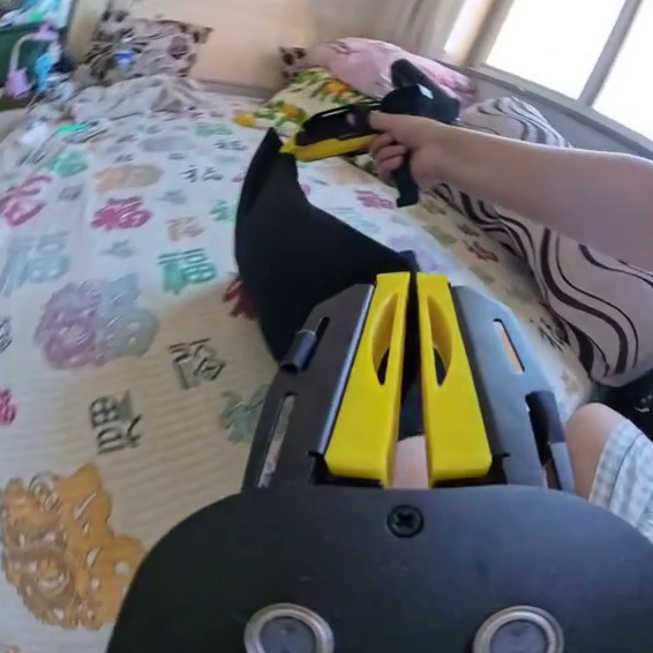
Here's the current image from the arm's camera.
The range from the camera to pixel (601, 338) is 67.9 cm.
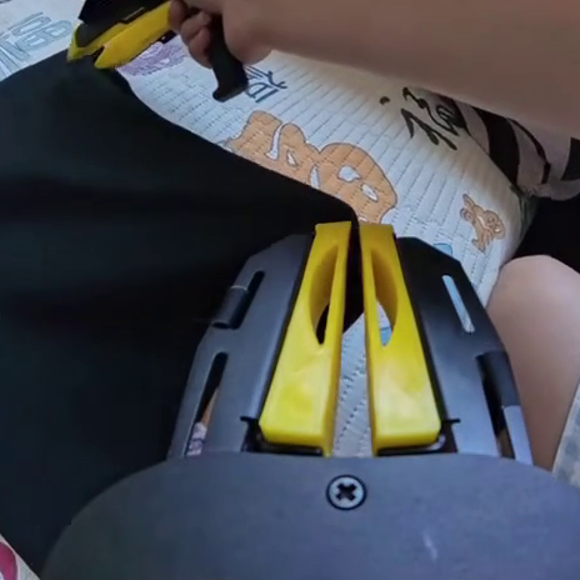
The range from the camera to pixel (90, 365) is 25.4 cm.
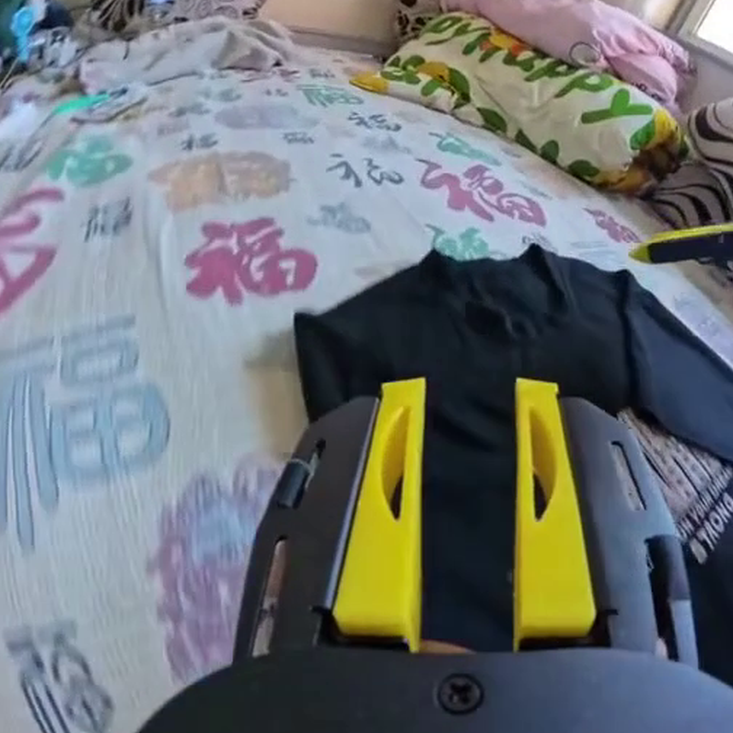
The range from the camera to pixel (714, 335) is 62.9 cm.
